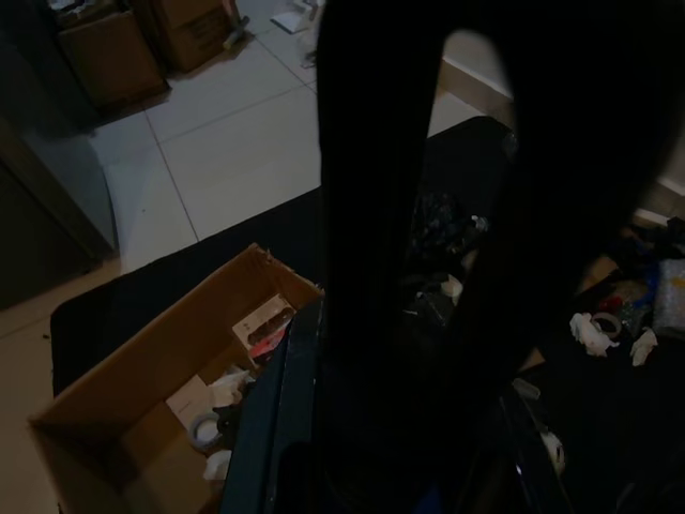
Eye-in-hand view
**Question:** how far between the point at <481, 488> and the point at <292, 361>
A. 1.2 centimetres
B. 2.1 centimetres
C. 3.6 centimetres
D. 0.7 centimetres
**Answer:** C

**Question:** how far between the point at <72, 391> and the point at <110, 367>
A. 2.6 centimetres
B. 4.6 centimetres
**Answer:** B

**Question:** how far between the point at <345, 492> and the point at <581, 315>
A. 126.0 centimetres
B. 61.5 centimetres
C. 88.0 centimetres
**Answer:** B

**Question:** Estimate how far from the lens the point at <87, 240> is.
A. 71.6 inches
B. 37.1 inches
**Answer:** B

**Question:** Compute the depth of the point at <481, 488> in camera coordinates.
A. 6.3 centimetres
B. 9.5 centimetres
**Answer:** A

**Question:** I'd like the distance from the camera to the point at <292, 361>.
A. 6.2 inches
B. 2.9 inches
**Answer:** B

